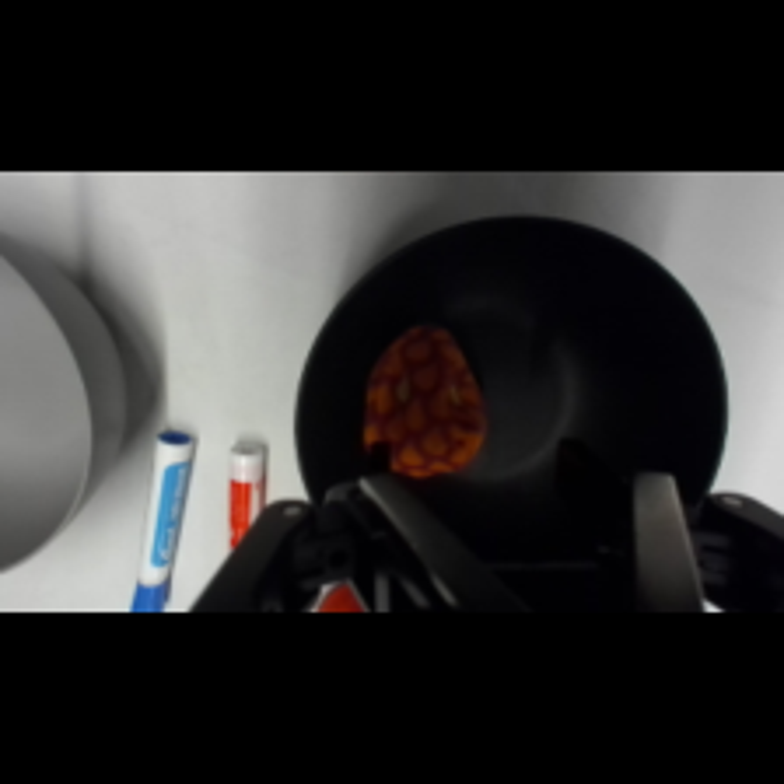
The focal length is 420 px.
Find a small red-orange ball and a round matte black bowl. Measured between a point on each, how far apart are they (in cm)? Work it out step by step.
Small red-orange ball: pixel (425, 404), depth: about 20.3 cm
Round matte black bowl: pixel (673, 334), depth: about 17.4 cm
Offset across the image: about 10.5 cm
Depth offset = 20.3 - 17.4 = 2.9 cm
Total distance = sqrt(offset across the image^2 + depth offset^2) = sqrt(10.5^2 + 2.9^2) = 10.9 cm
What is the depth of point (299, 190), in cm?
21.2
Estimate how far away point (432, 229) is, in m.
0.215
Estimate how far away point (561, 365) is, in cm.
22.5
